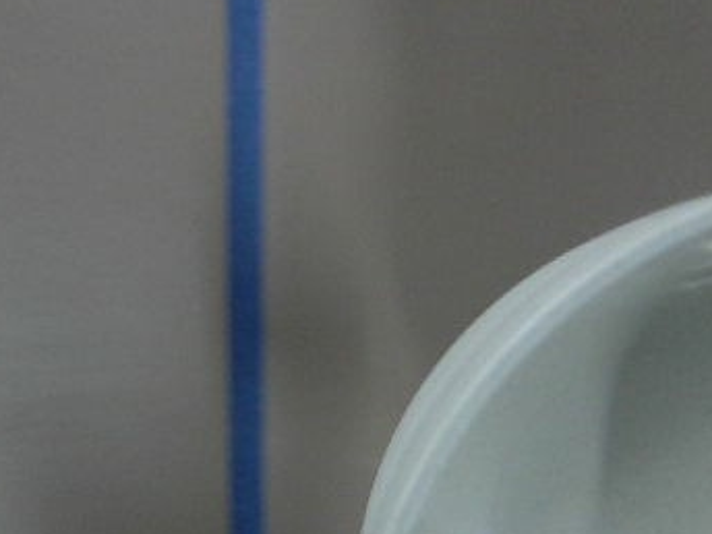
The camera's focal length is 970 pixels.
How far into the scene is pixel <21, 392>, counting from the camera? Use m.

Around 0.273 metres.

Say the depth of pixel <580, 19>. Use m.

0.282 metres from the camera.

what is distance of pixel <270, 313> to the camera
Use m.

I'd say 0.281 metres.

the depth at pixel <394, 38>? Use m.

About 0.275 metres.

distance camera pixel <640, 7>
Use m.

Pixel <640, 7> sits about 0.284 metres away.

